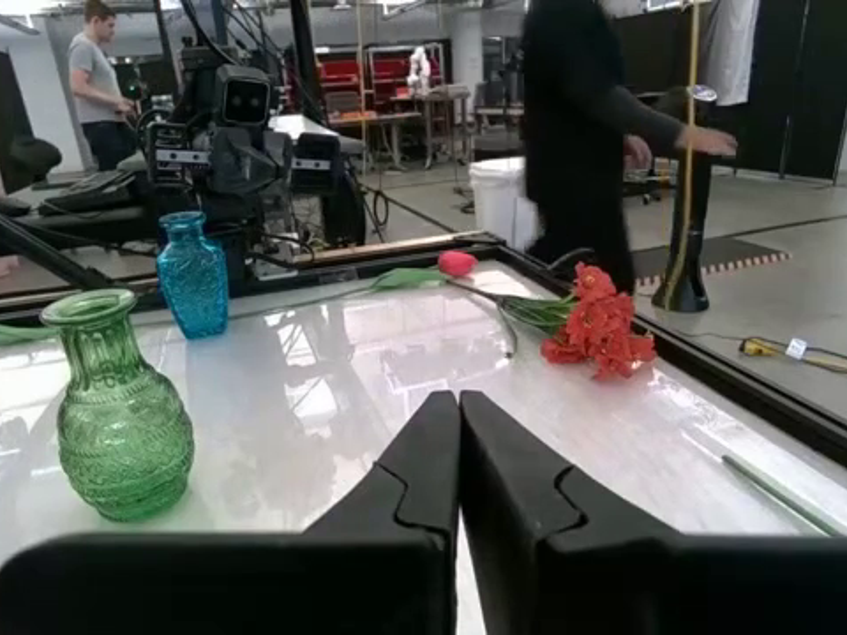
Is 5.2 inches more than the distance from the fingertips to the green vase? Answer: No.
